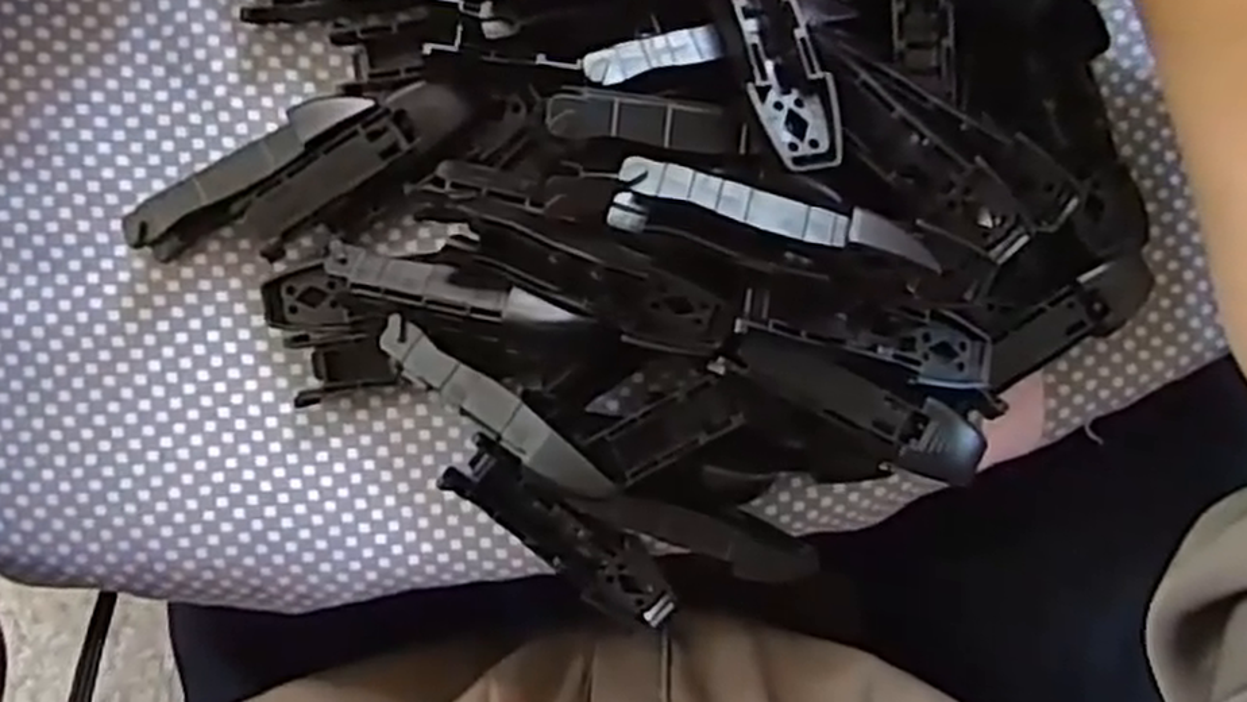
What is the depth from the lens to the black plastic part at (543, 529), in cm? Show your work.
Opposite edges: (469, 460), (671, 615)
Actual span across the line of sight ~ 6.7 cm
Span in pixels = sqrt((671 - 469)**2 + (615 - 460)**2) = 255 px
Focal length ~ 1000 px
Depth = focal length * actual span / span in pixels = 1000 * 6.7 / 255 = 26.3 cm
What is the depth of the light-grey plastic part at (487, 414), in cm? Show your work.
Opposite edges: (386, 327), (610, 495)
Actual span across the line of sight ~ 6.6 cm
Span in pixels = sqrt((610 - 386)**2 + (495 - 327)**2) = 280 px
Depth = focal length * actual span / span in pixels = 1000 * 6.6 / 280 = 23.6 cm
